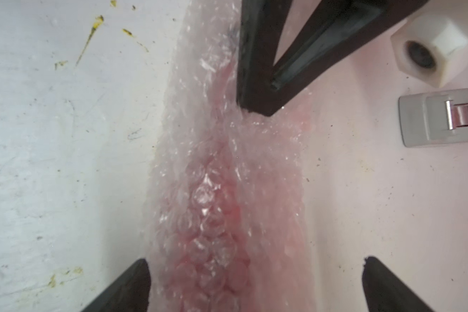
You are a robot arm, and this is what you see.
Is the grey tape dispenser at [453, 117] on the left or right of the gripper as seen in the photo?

Relative to the end effector, the grey tape dispenser at [453, 117] falls on the right.

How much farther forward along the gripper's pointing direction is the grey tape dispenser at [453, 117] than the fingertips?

Depth-wise, along the approach, the grey tape dispenser at [453, 117] lies in front of the fingers by 15.8 cm.

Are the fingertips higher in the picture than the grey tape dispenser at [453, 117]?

No.

